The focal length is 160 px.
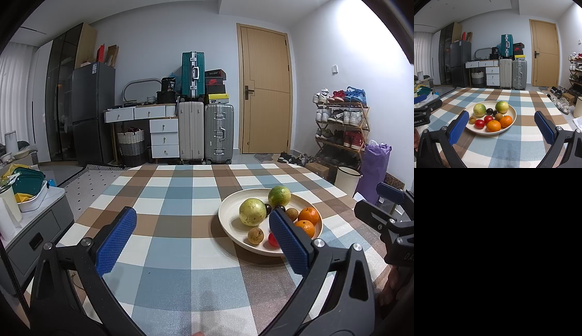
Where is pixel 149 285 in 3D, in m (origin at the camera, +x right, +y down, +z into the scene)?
(-0.064, 0.152, 0.144)

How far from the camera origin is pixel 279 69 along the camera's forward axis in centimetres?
212.6

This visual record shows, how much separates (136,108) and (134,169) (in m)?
1.476

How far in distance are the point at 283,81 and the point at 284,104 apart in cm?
40.7

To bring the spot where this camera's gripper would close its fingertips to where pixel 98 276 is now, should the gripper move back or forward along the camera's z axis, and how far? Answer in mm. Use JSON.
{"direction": "back", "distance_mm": 90}

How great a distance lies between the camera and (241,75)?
84.59 inches

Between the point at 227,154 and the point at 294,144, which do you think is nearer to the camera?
the point at 227,154

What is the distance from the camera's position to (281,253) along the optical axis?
0.537 feet

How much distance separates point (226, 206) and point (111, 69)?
8.383 feet

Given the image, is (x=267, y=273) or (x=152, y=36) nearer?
(x=267, y=273)

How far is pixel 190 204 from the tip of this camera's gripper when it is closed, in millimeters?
218

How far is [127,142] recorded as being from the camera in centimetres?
183.4

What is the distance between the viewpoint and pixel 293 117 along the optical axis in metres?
2.373

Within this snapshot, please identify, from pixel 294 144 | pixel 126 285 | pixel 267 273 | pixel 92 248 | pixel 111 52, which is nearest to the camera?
pixel 92 248

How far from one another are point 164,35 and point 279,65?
1.957 meters

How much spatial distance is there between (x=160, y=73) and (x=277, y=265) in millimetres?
2511

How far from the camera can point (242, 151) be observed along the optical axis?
2.521m

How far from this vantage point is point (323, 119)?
4.321 feet

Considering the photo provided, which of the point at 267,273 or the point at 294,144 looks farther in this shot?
the point at 294,144

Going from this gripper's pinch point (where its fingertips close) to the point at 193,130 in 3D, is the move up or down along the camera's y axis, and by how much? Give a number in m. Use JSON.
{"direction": "up", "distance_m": 0.411}

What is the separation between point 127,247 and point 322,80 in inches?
99.94

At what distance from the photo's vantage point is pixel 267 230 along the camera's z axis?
245mm

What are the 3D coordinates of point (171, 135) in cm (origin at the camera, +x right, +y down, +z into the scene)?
(-36.7, -32.9, 188.0)

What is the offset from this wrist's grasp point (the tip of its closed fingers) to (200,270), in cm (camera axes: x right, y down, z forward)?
(-0.2, 10.8, 4.5)

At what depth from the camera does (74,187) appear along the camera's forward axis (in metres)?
1.281

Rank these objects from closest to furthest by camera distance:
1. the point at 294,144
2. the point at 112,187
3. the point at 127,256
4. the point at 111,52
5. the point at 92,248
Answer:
the point at 92,248 → the point at 127,256 → the point at 112,187 → the point at 111,52 → the point at 294,144

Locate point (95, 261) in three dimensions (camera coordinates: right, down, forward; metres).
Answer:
(-0.050, 0.047, 0.051)
